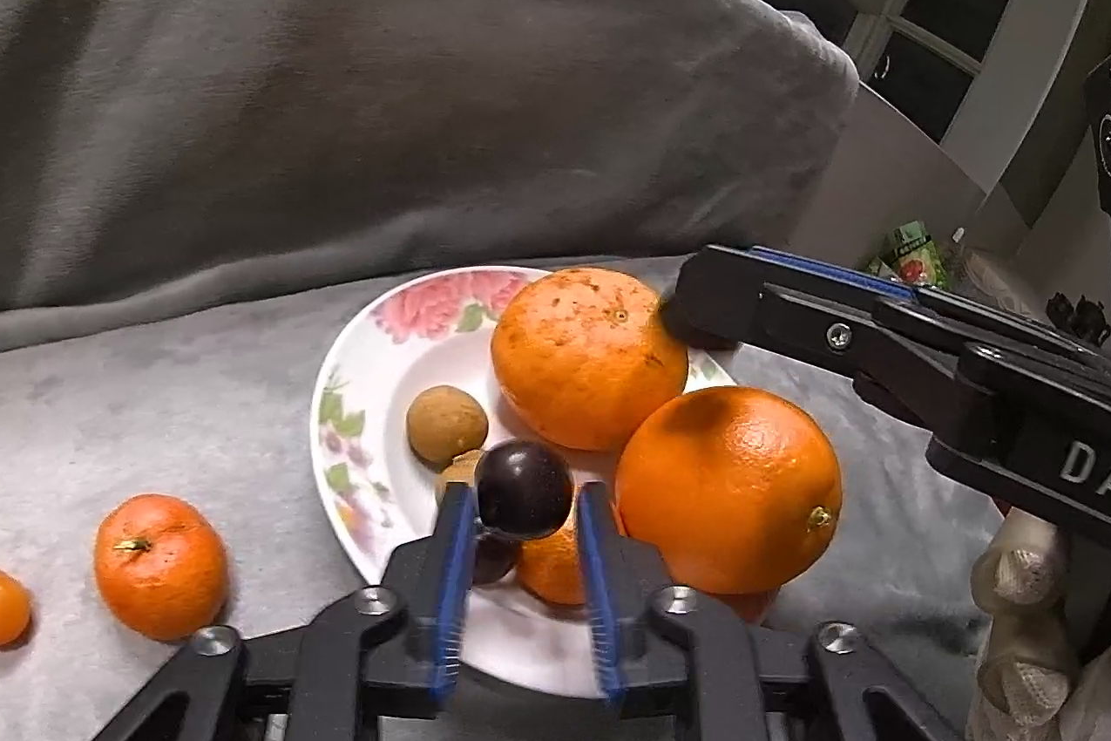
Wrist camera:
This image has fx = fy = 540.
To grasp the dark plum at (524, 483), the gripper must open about 22 mm.
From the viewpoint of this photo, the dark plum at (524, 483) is 116 mm away.
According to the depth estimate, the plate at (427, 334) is 210 mm from the camera.
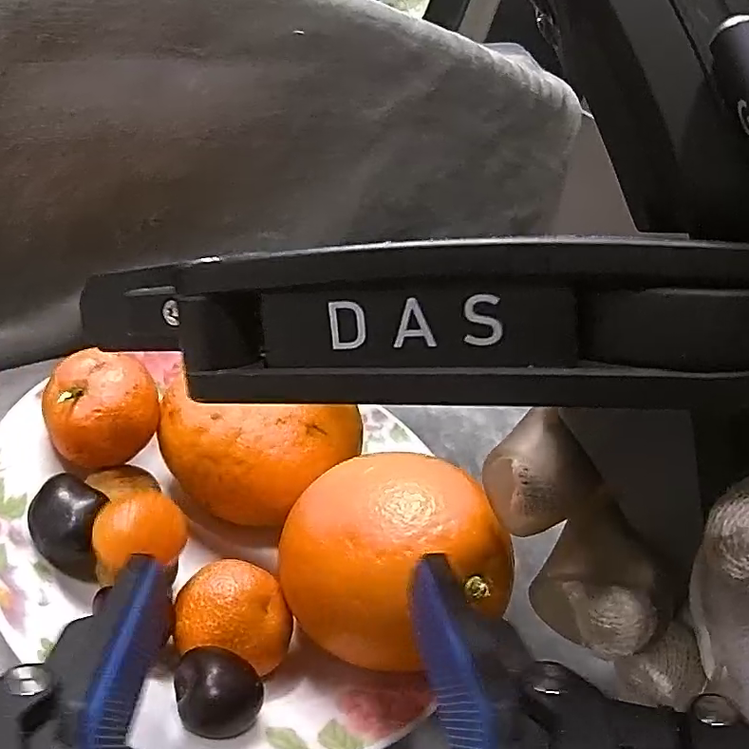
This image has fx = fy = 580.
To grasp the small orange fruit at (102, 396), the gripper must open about 40 mm.
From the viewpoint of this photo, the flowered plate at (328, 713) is 155 mm away.
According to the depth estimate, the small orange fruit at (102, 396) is 183 mm from the camera.
